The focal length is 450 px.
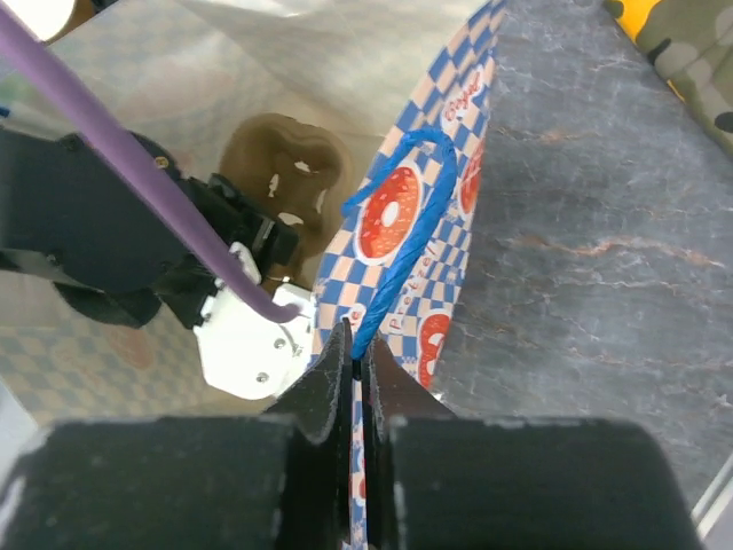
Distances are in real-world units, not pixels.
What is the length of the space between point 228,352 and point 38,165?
116 mm

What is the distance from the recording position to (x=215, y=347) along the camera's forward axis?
0.736ft

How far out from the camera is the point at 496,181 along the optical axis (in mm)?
426

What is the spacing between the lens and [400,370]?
0.338 feet

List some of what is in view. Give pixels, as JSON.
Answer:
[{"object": "paper bag", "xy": [460, 189]}]

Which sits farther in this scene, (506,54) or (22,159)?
(506,54)

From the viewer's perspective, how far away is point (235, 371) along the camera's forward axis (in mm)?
219

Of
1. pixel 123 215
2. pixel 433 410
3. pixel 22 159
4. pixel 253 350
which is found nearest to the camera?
pixel 433 410

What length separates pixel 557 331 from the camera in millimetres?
410

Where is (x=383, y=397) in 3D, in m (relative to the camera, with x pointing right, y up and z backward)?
(0.004, -0.024, -0.088)

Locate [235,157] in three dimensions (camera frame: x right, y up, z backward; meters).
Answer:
(-0.104, 0.096, -0.361)

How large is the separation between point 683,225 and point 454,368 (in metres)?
0.240

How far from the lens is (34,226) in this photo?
13.1 centimetres

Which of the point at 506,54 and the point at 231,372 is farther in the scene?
the point at 506,54

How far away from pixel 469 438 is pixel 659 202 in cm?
45.2

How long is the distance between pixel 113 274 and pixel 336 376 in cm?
9.6

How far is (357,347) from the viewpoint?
0.123 meters

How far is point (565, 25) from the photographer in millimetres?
419
